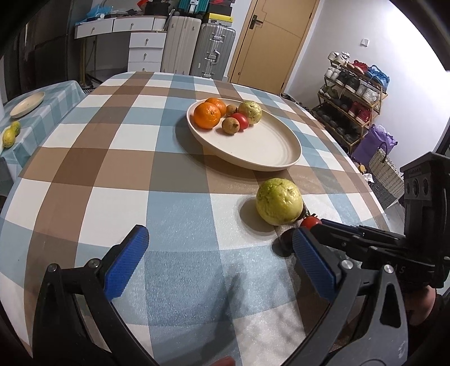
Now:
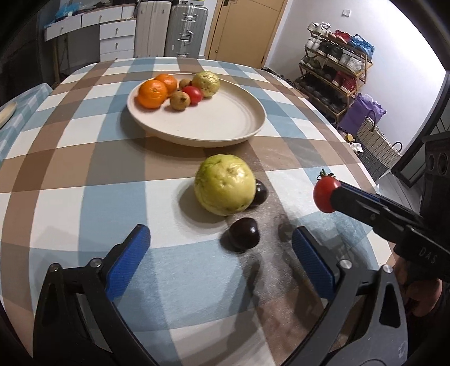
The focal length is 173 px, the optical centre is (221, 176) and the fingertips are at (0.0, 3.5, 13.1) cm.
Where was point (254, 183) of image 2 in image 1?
[302, 202]
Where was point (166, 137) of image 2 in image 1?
[225, 157]
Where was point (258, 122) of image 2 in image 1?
[294, 153]
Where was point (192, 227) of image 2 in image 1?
[251, 234]
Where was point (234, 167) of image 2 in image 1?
[292, 188]
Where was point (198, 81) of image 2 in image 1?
[245, 110]
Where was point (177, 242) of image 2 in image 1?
[240, 245]
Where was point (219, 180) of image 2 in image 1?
[283, 197]
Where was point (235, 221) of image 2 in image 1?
[286, 230]
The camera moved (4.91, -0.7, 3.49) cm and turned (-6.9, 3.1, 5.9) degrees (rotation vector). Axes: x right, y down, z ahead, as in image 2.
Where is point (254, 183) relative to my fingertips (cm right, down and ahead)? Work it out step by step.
Match in image 1: (302, 202)
Lens distortion: too large to triangulate
Estimated depth ≈ 12.9 cm
Right of the camera = (x − centre x) × depth ÷ focal length = (254 − 221) × 12.9 ÷ 173 = 2.5 cm
Down from the camera = (y − centre y) × depth ÷ focal length = (183 − 176) × 12.9 ÷ 173 = 0.5 cm
From the fingertips = (right, down, depth) − fingertips = (2.5, 0.5, 12.9) − (0.0, 3.5, 13.1) = (2.5, -3.0, -0.2) cm
Is that point where the fingertips would close? no
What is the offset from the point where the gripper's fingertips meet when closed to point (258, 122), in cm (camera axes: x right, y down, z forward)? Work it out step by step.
Match in image 1: (294, 153)
Lens distortion: too large to triangulate
Estimated depth ≈ 23.5 cm
Right of the camera ≈ 5.3 cm
Down from the camera ≈ -7.7 cm
From the fingertips = (right, down, depth) − fingertips = (5.3, -7.7, 23.5) − (0.0, 3.5, 13.1) = (5.3, -11.2, 10.4) cm
Is that point where the fingertips would close? no
